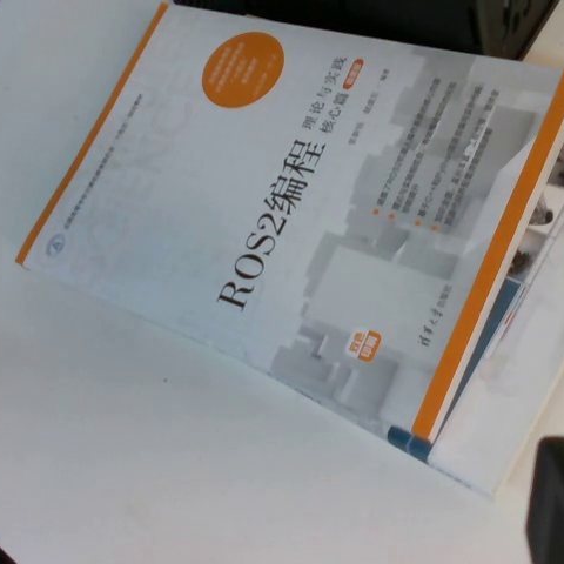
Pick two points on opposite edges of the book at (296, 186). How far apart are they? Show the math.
Physical size ≈ 18.6 cm
Edge pixels: (224, 353), (361, 38)
Size in the image = √((361 - 224)² + (353 - 38)²) = 344 px
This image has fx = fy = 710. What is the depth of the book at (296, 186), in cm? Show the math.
Distance from the camera = focal length · physical size / size in the image = 710 · 18.6 / 344 = 38.4 cm
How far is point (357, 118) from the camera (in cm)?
37.2
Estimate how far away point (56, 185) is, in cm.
48.5
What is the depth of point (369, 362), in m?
0.324
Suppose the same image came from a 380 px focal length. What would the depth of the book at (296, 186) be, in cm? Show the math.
Distance from the camera = focal length · physical size / size in the image = 380 · 18.6 / 344 = 20.5 cm
